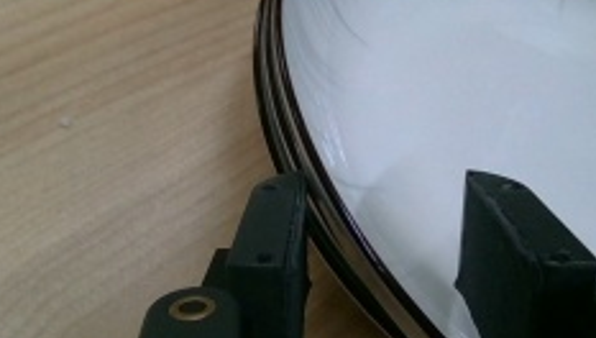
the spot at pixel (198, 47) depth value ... 17 cm.
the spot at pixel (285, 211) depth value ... 9 cm.
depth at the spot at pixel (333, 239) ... 10 cm.
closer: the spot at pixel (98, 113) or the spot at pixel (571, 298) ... The spot at pixel (571, 298).
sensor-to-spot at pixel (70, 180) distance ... 14 cm.
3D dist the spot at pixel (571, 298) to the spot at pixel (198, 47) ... 13 cm.
